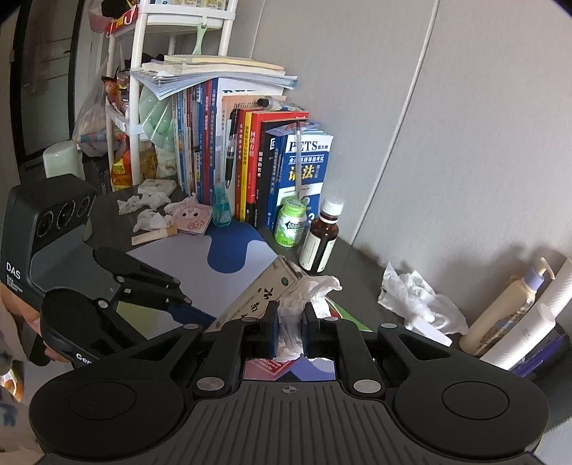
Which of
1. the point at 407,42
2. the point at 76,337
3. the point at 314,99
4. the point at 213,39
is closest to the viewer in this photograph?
the point at 76,337

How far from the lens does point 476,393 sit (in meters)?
0.043

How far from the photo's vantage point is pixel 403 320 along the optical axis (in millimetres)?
385

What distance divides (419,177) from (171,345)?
413 millimetres

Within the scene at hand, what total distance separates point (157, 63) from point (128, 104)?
188mm

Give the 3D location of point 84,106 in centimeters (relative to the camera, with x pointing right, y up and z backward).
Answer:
(-64.3, 44.4, -54.9)

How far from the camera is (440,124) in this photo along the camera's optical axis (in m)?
0.321

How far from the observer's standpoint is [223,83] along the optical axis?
1.144 feet

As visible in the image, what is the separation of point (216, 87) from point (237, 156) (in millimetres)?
124

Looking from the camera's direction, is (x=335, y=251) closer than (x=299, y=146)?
No

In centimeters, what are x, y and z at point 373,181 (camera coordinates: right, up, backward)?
(14.4, 11.7, -43.6)

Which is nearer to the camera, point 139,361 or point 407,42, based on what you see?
point 139,361

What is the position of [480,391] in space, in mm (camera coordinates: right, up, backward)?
(44, -33, -43)

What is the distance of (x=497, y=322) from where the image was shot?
0.298m

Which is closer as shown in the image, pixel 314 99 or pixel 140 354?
pixel 140 354

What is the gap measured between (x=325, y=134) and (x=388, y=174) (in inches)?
5.19

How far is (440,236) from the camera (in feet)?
1.261

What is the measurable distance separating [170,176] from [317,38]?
446mm

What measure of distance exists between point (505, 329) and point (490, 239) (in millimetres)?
141

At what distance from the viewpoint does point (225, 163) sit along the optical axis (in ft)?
1.386

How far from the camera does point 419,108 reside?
0.331m

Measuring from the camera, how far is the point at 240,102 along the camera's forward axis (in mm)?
385

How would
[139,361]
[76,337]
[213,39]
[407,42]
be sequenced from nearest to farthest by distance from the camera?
[139,361] < [76,337] < [407,42] < [213,39]
